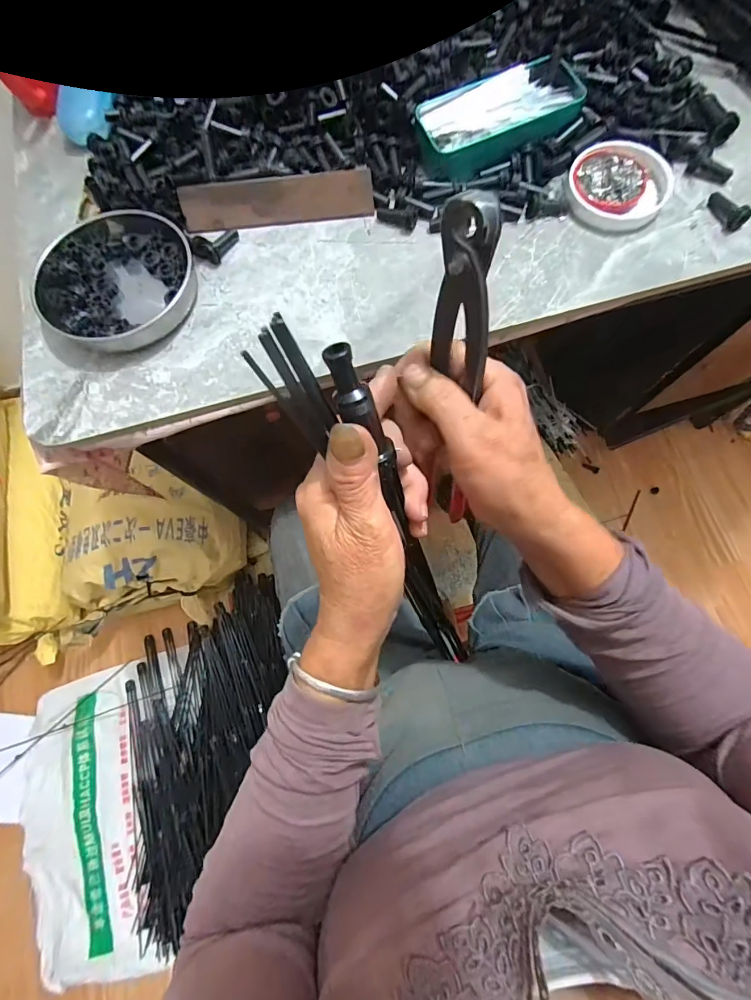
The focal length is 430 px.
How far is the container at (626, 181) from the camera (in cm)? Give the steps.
Endpoints: (566, 187), (673, 186)
Actual size ≈ 9.9 cm
Size in the image = √((673 - 566)² + (187 - 186)²) = 107 px
Distance = focal length × actual size / size in the image = 430 × 9.9 / 107 = 39.8 cm
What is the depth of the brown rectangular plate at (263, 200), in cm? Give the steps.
Endpoints: (180, 209), (372, 190)
Actual size ≈ 18.3 cm
Size in the image = √((372 - 180)² + (209 - 190)²) = 193 px
Distance = focal length × actual size / size in the image = 430 × 18.3 / 193 = 40.8 cm
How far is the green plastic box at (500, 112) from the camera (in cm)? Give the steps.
Endpoints: (419, 151), (584, 85)
Actual size ≈ 16.8 cm
Size in the image = √((584 - 419)² + (151 - 85)²) = 178 px
Distance = focal length × actual size / size in the image = 430 × 16.8 / 178 = 40.6 cm
